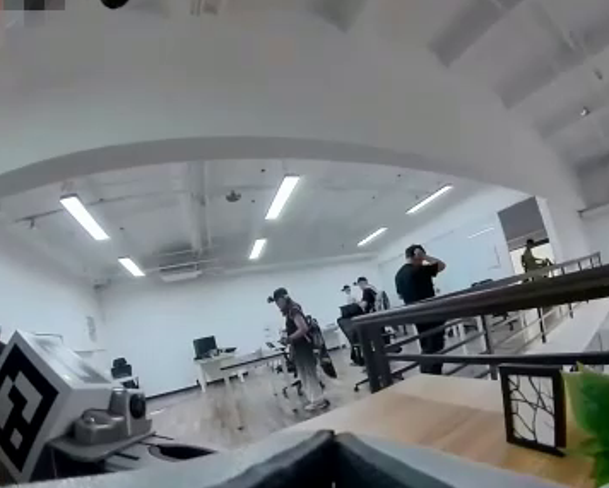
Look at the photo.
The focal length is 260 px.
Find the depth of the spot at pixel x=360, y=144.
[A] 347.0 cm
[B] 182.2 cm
[B] 182.2 cm
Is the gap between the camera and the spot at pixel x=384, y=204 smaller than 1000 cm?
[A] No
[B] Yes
[B] Yes
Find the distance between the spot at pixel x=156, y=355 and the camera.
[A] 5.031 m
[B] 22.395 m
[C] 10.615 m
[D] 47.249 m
[A] 5.031 m
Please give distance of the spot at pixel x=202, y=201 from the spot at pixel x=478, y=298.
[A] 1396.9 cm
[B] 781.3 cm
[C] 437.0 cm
[C] 437.0 cm
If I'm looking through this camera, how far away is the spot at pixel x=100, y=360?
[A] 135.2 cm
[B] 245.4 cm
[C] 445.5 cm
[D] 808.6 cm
[C] 445.5 cm
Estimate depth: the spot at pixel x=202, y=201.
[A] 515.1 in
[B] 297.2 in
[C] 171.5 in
[C] 171.5 in
